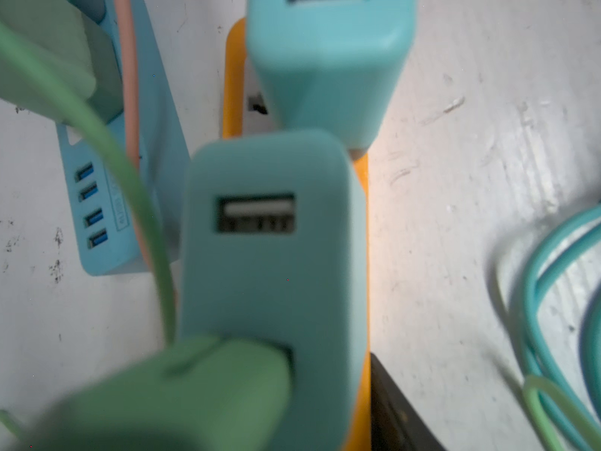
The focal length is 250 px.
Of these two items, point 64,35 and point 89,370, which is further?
point 89,370

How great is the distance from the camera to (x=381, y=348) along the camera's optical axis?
101mm

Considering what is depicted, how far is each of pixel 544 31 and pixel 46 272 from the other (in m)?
0.27

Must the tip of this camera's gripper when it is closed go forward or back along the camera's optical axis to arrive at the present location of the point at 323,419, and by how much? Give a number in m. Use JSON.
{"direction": "back", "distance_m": 0.060}

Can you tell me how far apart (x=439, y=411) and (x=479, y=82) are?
11.4 centimetres

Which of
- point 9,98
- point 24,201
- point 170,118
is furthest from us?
point 24,201

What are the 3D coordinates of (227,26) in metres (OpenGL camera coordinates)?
(-0.038, 0.096, -0.127)

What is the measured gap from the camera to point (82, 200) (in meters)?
0.11

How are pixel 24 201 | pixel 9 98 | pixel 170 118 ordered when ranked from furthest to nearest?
pixel 24 201, pixel 170 118, pixel 9 98

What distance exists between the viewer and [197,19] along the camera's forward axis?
0.432 ft

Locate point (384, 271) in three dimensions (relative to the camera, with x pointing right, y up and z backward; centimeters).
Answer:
(3.3, -1.7, -10.2)

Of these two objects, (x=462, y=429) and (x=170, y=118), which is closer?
(x=462, y=429)

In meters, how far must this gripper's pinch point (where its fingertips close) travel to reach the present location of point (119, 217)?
0.09

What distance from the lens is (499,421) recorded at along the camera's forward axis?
90 mm

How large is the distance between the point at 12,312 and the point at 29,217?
0.06m

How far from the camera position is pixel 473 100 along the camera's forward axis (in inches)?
3.79

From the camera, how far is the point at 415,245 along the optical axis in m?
0.10

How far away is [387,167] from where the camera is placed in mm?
103

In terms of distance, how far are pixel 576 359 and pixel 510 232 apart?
0.04 m

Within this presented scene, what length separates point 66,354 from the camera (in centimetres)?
14.4

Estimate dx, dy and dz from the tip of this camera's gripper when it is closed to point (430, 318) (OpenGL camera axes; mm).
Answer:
(52, 16, -1)

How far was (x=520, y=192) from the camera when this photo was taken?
0.299 ft

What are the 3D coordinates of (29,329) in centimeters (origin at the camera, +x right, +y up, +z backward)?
(-17.1, -6.1, -15.4)

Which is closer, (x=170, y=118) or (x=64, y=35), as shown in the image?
(x=64, y=35)

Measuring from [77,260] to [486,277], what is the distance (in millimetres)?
206

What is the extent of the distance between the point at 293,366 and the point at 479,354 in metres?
0.09

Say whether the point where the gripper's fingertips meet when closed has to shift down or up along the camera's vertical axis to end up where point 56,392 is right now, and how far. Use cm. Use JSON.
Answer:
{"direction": "down", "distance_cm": 4.4}
